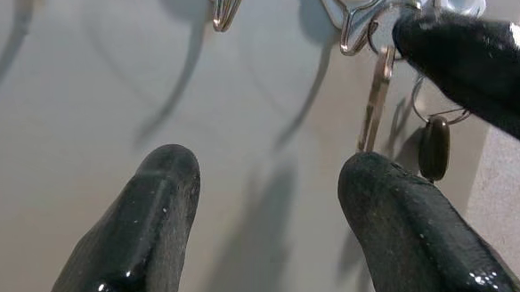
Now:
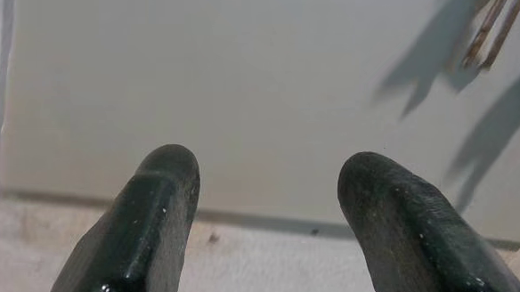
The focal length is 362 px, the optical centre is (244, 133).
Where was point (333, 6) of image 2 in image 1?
hidden
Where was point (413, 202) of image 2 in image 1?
on the gripper
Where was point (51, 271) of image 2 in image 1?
out of view
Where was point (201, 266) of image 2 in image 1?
out of view
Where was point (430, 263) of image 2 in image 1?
on the gripper
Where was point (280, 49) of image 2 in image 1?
hidden
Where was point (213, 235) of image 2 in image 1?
out of view
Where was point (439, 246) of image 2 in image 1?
on the gripper
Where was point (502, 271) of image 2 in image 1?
on the gripper
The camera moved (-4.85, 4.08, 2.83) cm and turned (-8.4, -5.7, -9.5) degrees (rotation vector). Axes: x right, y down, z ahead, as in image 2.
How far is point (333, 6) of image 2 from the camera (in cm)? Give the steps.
In image 1: hidden, so can't triangulate
Estimated depth ≈ 12.6 cm
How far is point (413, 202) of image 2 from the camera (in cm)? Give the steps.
In image 1: it moves with the camera, so can't triangulate
Estimated depth ≈ 7.0 cm
